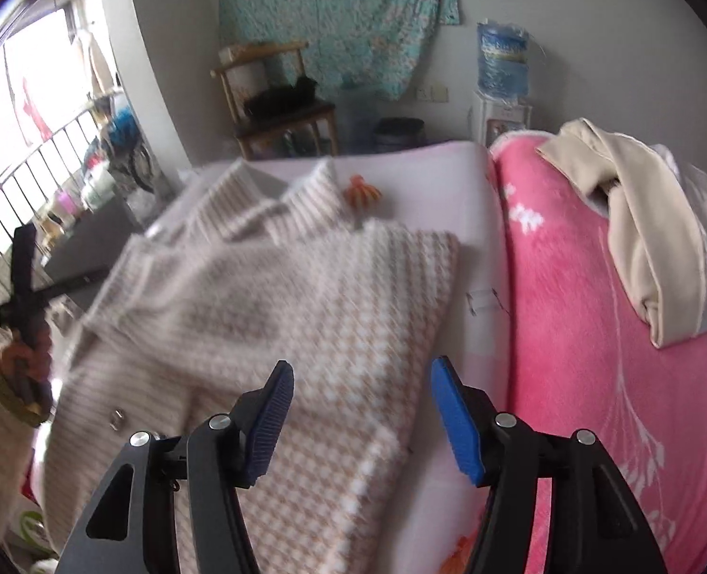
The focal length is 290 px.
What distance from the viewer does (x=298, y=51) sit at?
38.89 inches

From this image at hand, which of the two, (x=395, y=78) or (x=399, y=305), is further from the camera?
(x=395, y=78)

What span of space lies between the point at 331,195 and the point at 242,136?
33.36 inches

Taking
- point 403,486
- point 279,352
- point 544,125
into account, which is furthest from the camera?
point 544,125

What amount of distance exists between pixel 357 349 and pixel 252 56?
140.7cm

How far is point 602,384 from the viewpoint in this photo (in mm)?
144

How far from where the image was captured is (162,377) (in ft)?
0.729

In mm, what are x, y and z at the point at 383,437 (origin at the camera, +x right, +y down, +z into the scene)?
(18, 91, 161)

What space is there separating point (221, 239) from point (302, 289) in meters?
0.174

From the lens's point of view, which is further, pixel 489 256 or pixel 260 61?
pixel 260 61

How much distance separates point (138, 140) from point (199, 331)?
6.347 feet

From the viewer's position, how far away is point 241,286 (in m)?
0.259

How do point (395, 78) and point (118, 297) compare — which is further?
point (395, 78)

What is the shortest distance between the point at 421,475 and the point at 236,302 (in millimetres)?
202

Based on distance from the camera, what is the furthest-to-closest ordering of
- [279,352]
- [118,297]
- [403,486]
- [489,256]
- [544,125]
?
[544,125] > [118,297] > [489,256] > [279,352] > [403,486]

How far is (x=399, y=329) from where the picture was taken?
0.203 meters

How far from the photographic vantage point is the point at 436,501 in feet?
0.451

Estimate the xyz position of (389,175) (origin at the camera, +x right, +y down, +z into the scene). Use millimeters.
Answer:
(52, -164, 406)

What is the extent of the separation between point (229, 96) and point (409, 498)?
1.449 meters

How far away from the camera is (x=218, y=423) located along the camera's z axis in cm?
7.0

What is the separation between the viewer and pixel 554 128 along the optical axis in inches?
46.22

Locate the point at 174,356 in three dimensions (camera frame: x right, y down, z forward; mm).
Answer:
(-153, 59, 211)

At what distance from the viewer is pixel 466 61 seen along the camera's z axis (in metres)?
1.089
